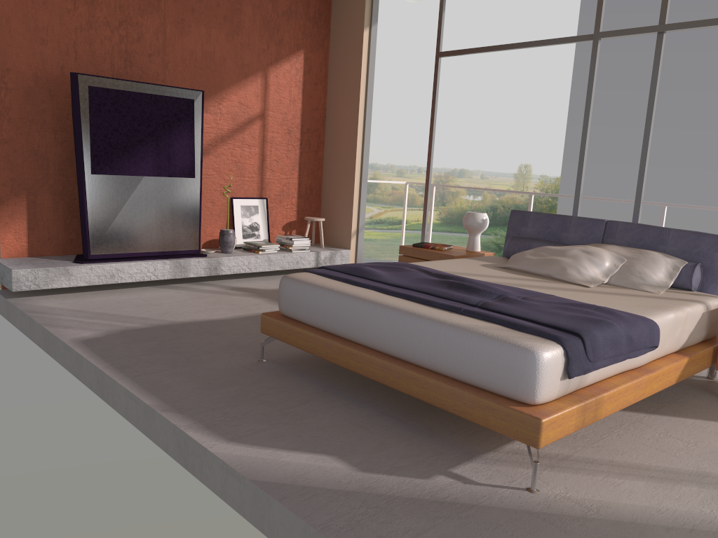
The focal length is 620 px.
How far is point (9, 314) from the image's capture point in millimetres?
4988

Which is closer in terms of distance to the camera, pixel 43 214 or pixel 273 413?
pixel 273 413

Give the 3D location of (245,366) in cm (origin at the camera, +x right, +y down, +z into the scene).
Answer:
(-69, 59, 377)

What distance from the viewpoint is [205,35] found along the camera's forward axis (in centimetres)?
622

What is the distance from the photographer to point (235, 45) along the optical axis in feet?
21.2

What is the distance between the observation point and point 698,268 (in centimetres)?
405

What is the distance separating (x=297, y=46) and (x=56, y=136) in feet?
9.27

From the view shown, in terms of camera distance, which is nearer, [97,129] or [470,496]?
[470,496]

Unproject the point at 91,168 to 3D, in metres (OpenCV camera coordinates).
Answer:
(-2.27, -0.85, 5.27)

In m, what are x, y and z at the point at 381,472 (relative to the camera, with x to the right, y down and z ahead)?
(0.09, 0.84, 2.56)

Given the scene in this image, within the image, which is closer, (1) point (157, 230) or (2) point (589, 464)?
(2) point (589, 464)

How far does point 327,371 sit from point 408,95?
2107 centimetres

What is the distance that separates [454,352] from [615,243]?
2.38 meters

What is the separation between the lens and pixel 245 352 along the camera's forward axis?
13.3 ft

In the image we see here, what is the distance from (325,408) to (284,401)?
23 centimetres

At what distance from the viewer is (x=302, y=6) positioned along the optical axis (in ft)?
22.8

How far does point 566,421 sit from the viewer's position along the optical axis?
2.56 m

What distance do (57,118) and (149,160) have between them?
2.74 feet

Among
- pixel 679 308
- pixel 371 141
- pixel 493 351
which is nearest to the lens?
pixel 493 351

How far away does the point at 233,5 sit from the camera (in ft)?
20.9

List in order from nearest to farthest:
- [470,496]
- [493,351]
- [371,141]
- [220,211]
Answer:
[470,496]
[493,351]
[220,211]
[371,141]

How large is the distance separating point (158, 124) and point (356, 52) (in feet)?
8.15

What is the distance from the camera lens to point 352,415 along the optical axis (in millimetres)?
3133
